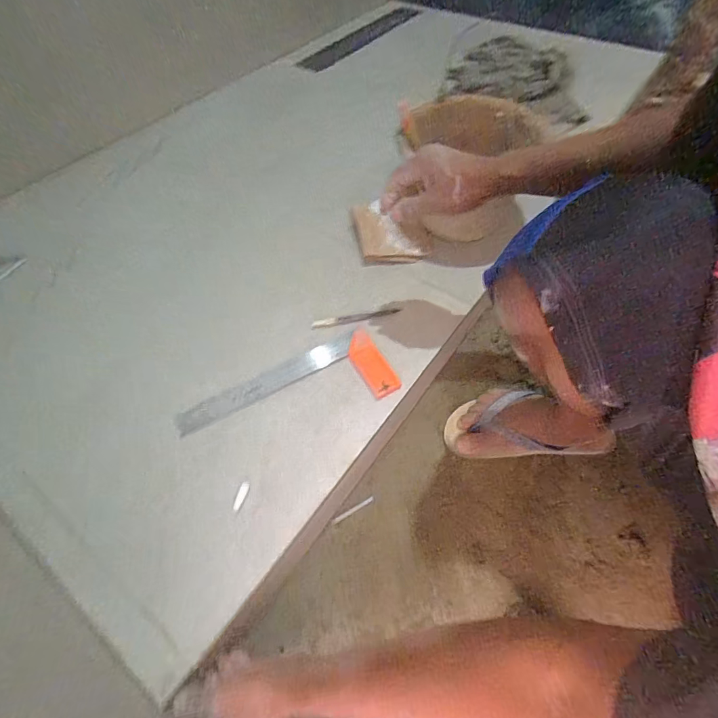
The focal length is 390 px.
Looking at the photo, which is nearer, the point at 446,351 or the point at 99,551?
the point at 99,551

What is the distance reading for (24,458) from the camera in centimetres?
51.7

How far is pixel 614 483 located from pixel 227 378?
0.596 metres

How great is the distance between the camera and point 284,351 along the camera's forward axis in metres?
0.606

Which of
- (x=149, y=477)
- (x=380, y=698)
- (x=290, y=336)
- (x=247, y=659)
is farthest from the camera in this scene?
(x=290, y=336)

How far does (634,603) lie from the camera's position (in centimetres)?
47.2

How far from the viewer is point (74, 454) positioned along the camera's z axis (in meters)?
0.526

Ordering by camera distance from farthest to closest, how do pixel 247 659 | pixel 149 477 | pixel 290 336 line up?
pixel 290 336
pixel 149 477
pixel 247 659

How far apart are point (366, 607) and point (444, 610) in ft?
0.328

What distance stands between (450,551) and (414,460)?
135mm

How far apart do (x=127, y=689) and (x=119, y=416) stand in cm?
31.4

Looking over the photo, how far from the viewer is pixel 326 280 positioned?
2.197 ft

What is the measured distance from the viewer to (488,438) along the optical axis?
1.938ft

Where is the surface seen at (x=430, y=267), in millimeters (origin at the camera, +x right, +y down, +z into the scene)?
(130, -165, 704)

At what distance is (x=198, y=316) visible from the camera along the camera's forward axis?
23.47 inches

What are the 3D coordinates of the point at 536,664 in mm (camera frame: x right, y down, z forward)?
(125, 215, 266)

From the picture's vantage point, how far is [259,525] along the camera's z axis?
0.479 metres

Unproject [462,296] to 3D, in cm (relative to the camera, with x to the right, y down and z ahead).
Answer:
(17.9, -10.8, 66.4)

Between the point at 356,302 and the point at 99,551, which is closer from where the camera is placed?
the point at 99,551

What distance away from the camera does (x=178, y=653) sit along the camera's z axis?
16.17 inches

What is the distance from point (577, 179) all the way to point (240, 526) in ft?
1.827

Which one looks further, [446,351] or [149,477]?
[446,351]

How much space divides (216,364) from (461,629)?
46.1cm
